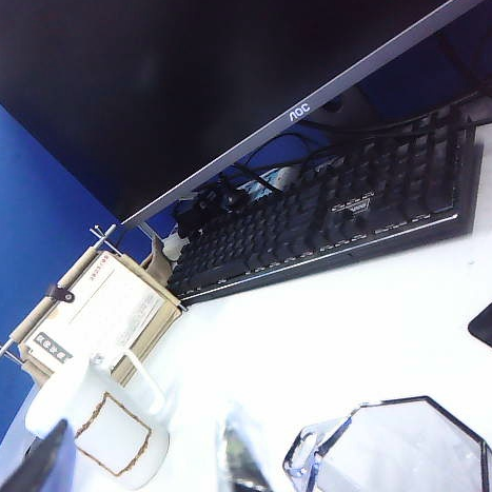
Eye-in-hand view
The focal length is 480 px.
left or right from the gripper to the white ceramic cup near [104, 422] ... left
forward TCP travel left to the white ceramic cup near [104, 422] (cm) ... 21.9
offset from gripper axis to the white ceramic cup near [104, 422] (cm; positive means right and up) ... [-7.2, -28.8]
